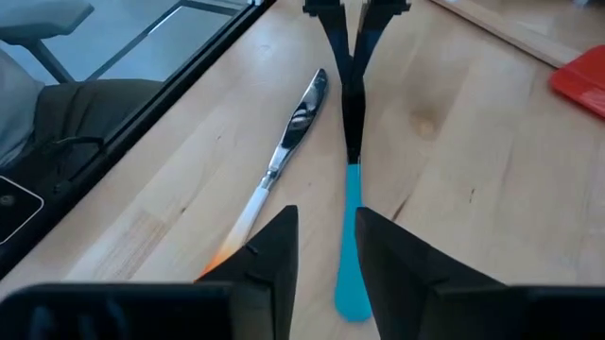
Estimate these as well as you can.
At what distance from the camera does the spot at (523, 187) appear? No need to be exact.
about 20 centimetres
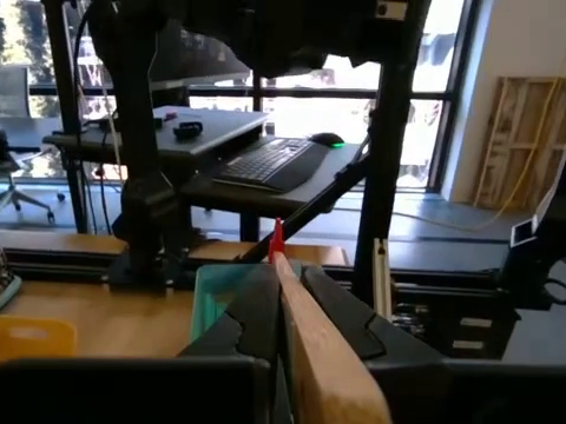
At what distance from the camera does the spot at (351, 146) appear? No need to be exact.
about 128 centimetres
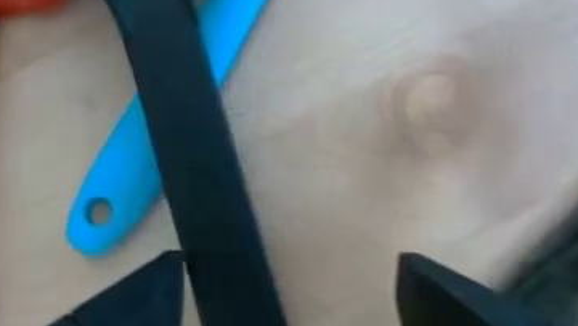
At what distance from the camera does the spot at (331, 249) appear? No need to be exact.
about 13 centimetres
